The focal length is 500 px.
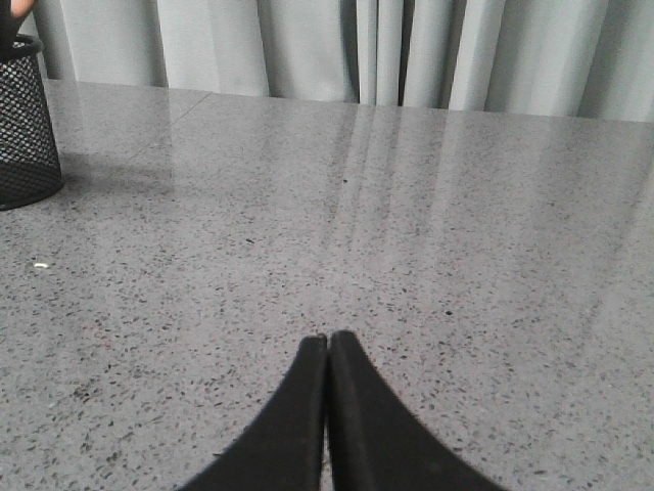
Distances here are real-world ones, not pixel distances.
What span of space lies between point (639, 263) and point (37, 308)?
1.115 feet

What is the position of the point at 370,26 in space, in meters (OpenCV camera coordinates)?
(0.047, -0.249, 0.601)

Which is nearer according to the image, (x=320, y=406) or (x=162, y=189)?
(x=320, y=406)

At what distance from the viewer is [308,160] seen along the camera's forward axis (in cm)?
44.4

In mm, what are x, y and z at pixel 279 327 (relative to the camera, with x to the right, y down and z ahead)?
(-25, 44, 239)

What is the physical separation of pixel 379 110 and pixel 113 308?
1.409 ft

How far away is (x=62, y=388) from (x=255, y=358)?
3.00 inches

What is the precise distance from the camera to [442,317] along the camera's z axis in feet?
0.832

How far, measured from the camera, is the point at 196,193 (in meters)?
0.368

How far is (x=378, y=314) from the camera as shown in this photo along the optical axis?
0.831 ft

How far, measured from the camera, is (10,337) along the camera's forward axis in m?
0.223

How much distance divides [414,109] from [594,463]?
1.605 feet

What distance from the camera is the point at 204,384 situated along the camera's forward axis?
0.676 feet

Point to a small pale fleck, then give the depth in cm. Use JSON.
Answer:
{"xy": [41, 266], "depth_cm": 27.3}

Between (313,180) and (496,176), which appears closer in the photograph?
(313,180)

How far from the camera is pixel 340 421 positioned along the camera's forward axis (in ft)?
0.274

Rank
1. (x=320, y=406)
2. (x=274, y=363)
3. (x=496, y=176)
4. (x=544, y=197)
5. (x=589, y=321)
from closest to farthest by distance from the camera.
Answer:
1. (x=320, y=406)
2. (x=274, y=363)
3. (x=589, y=321)
4. (x=544, y=197)
5. (x=496, y=176)

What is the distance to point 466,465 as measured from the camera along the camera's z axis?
2.57 inches
